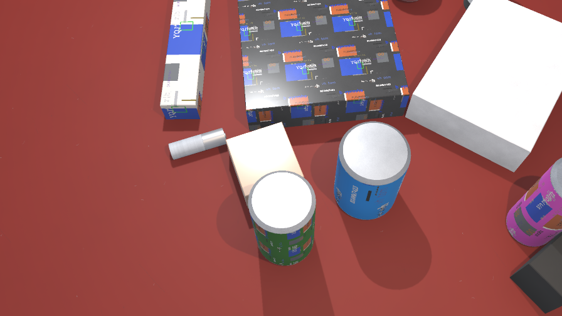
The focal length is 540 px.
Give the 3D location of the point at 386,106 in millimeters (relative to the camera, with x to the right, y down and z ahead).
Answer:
(131, -64, 674)

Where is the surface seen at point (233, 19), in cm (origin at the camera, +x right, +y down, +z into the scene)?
(-6.8, -19.9, 78.1)

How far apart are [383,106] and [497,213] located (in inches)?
7.27

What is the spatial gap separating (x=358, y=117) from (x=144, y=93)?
0.943 ft

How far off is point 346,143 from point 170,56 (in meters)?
0.286

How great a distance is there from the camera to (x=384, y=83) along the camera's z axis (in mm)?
661

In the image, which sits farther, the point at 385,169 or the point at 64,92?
the point at 64,92

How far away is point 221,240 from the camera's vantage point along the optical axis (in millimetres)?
635

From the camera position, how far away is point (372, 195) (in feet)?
1.867

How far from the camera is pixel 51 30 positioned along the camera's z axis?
0.785 meters

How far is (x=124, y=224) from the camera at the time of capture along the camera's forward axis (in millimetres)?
648

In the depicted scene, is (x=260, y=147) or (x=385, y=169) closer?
(x=385, y=169)

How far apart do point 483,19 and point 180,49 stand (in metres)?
0.395

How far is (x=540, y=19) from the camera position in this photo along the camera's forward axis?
69.1cm

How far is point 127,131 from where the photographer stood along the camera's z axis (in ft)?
2.313

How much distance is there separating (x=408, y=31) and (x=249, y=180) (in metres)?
0.326

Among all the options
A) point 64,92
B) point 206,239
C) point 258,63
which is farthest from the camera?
point 64,92

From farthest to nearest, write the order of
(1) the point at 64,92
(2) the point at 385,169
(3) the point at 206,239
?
(1) the point at 64,92 > (3) the point at 206,239 > (2) the point at 385,169

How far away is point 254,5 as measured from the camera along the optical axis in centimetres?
72.4

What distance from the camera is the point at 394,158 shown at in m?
0.551

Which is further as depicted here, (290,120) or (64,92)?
(64,92)

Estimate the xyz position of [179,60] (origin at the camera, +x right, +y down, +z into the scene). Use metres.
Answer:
(-0.133, -0.127, 0.708)

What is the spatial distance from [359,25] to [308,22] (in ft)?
0.216
